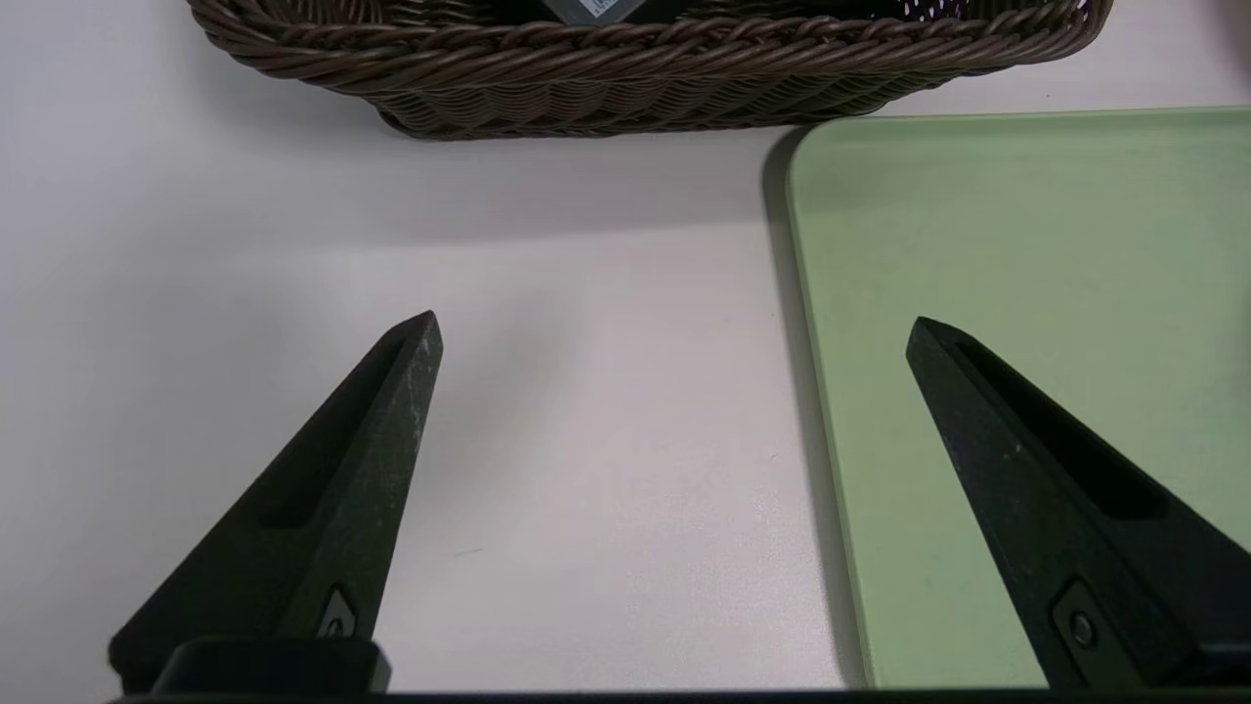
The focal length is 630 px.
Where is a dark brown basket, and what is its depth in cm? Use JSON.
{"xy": [466, 76], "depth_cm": 18.2}
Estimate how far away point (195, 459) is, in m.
0.239
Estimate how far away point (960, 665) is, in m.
0.251
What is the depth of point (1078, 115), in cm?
31.4
